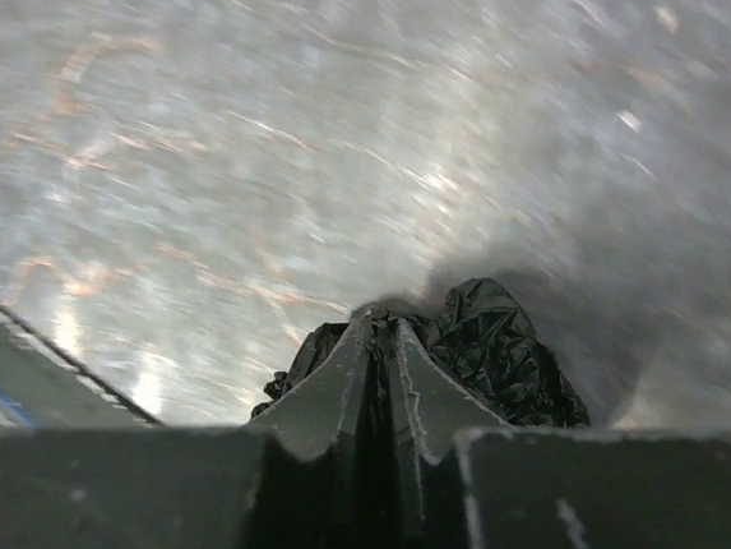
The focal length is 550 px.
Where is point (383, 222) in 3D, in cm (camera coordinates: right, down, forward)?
(0.6, -1.7, 17.8)

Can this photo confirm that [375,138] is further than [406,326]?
Yes

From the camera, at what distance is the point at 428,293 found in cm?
17.7

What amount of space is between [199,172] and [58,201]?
10.1 cm

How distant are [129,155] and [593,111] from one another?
18.6 cm

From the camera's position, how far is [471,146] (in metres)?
0.16

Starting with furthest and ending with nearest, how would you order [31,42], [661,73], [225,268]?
[31,42] → [225,268] → [661,73]

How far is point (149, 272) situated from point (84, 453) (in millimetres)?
228

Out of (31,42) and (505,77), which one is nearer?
(505,77)

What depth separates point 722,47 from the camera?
0.393ft

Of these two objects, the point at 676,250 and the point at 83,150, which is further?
the point at 83,150

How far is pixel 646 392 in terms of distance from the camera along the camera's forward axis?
14.8 cm

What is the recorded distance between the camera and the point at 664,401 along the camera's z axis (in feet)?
0.48

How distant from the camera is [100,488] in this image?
0.107 ft

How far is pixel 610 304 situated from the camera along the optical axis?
0.15 meters

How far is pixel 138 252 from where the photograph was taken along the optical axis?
0.816ft

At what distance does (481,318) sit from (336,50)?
0.09m

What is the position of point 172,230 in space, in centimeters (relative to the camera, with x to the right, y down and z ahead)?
(-8.0, -1.8, 23.3)

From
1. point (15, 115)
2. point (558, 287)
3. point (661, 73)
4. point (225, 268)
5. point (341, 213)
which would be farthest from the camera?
point (15, 115)

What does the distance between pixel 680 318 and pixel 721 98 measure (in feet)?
0.18

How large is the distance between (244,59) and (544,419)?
151mm

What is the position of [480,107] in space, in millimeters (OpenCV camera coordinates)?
(32, -47, 152)

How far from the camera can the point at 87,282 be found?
0.28 meters
